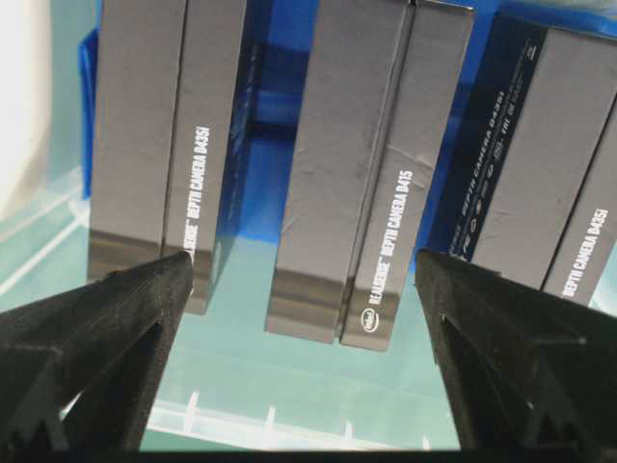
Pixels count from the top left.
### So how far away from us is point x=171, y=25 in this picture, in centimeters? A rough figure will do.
About 23 centimeters from the camera.

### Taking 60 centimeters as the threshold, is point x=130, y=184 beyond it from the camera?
No.

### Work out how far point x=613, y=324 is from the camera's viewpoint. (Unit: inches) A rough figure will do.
Roughly 4 inches from the viewpoint.

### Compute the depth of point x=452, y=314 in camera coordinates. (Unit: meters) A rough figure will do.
Approximately 0.13 meters.

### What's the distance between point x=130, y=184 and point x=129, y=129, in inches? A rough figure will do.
I get 1 inch.

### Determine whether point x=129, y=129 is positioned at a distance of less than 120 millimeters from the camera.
No.

